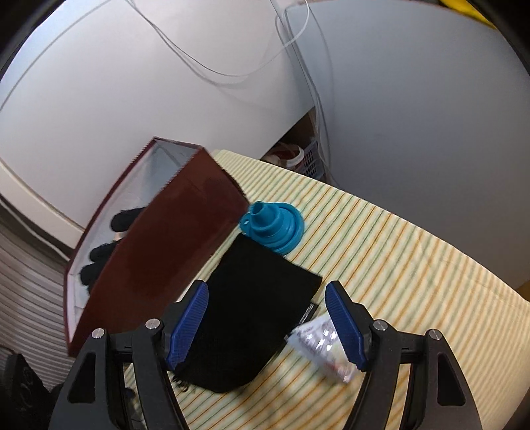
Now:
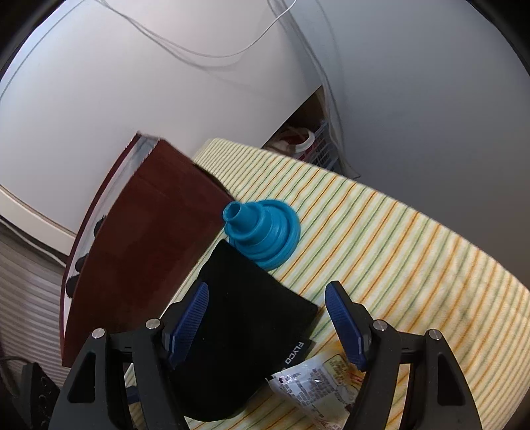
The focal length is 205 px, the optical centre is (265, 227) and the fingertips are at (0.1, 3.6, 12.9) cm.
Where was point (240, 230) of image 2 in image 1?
[260, 223]
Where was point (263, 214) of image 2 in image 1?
[279, 212]
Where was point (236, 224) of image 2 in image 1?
[258, 219]
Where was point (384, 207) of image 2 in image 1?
[366, 210]
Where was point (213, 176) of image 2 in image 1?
[234, 181]
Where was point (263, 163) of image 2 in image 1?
[271, 174]
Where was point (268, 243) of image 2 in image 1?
[281, 235]
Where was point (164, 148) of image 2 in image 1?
[202, 154]
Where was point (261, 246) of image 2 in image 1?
[275, 236]
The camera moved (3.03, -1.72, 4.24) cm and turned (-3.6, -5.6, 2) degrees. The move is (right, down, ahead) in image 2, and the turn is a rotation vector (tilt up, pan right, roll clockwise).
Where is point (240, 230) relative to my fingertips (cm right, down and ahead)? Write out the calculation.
In image 1: (260, 223)
Lens distortion: small
With the camera's turn undone = (260, 223) rotated by (3.6, 5.6, -2) degrees = (280, 210)
Shift in x = 280 - 240 = 40 px
Pixels from centre = 280 - 265 = 15 px
Depth = (focal length × move right - pixels from centre × move ahead) / shift = (205 × 3.03 - 15 × 4.24) / 40 = (621.15 - 63.6) / 40 = 557.55 / 40 = 13.9 cm
Right of the camera = (x - centre x) × depth / focal length = (240 - 265) × 13.9 / 205 = -1.7 cm
Down from the camera = (y - centre y) × depth / focal length = (230 - 227) × 13.9 / 205 = 0.2 cm
Offset = (right, down, depth) - fingertips = (-1.7, 0.2, 13.9) - (0.1, 3.6, 12.9) = (-1.8, -3.4, 1.0) cm
Between the fingers? no
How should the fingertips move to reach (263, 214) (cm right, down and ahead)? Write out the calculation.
In image 1: (279, 212)
Lens distortion: small
With the camera's turn undone = (279, 212) rotated by (3.6, 5.6, -2) degrees = (299, 198)
Shift in x = 299 - 263 = 36 px
Pixels from centre = 299 - 265 = 34 px
Depth = (focal length × move right - pixels from centre × move ahead) / shift = (205 × 3.03 - 34 × 4.24) / 36 = (621.15 - 144.16) / 36 = 476.99 / 36 = 13.2 cm
Right of the camera = (x - centre x) × depth / focal length = (263 - 265) × 13.2 / 205 = -0.1 cm
Down from the camera = (y - centre y) × depth / focal length = (214 - 227) × 13.2 / 205 = -0.8 cm
Offset = (right, down, depth) - fingertips = (-0.1, -0.8, 13.2) - (0.1, 3.6, 12.9) = (-0.2, -4.4, 0.3) cm
Between the fingers? no
